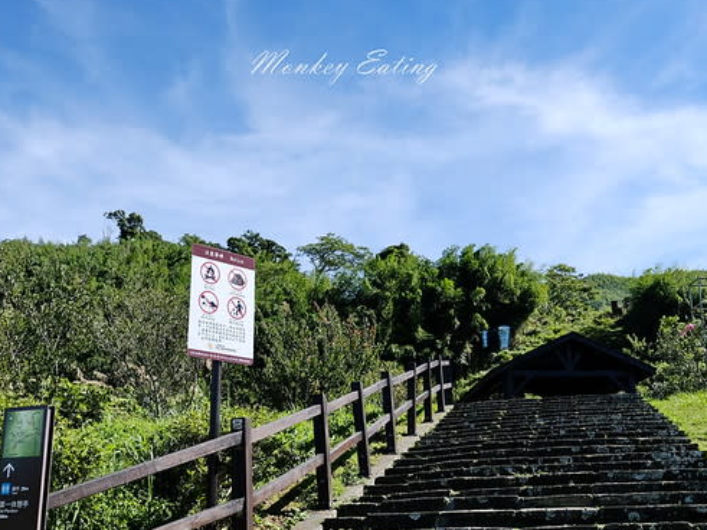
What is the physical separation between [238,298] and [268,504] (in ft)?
8.11

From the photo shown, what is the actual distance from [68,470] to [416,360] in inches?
934

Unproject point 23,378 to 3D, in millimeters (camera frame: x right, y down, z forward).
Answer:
(-5922, 2038, 12382)

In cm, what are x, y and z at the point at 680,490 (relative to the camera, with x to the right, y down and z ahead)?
(302, 208, 632)

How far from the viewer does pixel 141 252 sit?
1362 inches

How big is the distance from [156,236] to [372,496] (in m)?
38.9

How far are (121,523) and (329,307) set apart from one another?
38.3 feet

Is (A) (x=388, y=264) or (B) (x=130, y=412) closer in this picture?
(B) (x=130, y=412)

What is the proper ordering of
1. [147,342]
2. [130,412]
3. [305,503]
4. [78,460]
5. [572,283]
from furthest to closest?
[572,283], [147,342], [130,412], [305,503], [78,460]

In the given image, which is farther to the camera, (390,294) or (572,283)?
(572,283)

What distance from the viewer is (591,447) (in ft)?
28.2

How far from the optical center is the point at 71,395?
798cm

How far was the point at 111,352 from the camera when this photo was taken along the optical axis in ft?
52.9

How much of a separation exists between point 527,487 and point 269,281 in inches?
1072

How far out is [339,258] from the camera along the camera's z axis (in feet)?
165

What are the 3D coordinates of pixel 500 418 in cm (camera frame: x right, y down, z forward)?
(274, 288, 1287)

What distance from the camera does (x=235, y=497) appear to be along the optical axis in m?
5.48

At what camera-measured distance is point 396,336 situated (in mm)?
29968

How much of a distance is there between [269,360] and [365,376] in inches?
85.1

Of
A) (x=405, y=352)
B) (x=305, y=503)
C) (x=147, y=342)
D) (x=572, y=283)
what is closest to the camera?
(x=305, y=503)

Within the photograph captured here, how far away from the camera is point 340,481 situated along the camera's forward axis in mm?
8153

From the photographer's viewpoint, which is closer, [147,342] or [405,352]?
[147,342]

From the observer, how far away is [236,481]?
551 cm
